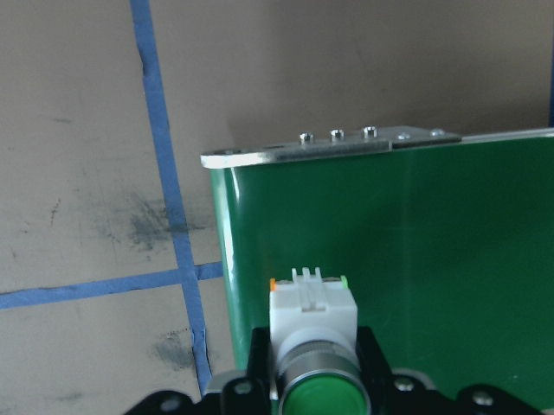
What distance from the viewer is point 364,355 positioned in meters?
0.133

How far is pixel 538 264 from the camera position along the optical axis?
198mm

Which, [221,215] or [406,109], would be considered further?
[406,109]

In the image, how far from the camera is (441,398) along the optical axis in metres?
0.110

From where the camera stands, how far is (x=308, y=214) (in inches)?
7.03

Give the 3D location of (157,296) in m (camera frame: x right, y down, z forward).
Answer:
(-0.079, 0.059, 0.255)

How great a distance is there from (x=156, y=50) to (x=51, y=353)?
0.201 m

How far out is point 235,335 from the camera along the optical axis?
0.194 meters

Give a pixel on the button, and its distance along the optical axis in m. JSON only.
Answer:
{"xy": [314, 334], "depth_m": 0.130}

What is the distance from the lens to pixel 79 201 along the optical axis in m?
0.236

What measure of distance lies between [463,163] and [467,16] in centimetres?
10.8

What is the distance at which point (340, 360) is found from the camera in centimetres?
12.0

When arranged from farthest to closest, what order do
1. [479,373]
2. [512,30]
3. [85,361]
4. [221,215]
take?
[85,361], [512,30], [479,373], [221,215]

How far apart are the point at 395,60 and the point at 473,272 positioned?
0.127 meters

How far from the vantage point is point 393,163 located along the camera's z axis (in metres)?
0.177

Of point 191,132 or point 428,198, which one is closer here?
point 428,198

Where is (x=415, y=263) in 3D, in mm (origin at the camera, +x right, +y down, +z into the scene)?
(63, 28, 190)

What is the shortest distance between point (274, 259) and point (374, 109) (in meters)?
0.116
